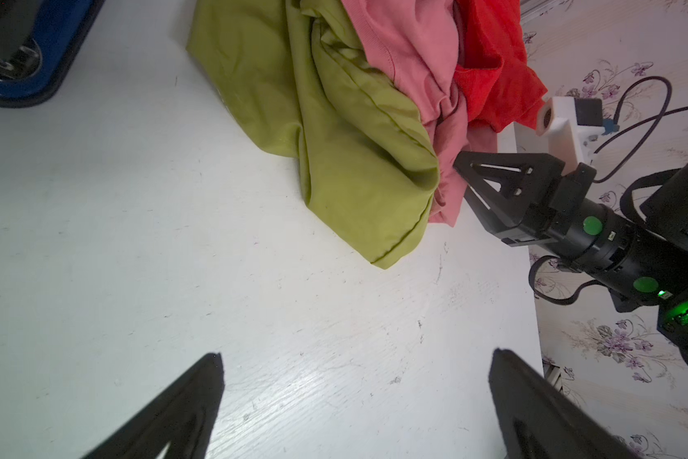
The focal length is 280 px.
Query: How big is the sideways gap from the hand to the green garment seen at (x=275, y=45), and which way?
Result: 0.064 m left.
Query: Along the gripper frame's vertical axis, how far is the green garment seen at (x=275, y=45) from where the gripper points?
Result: 0.098 m up.
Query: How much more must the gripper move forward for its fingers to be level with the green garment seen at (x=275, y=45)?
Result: 0.192 m.
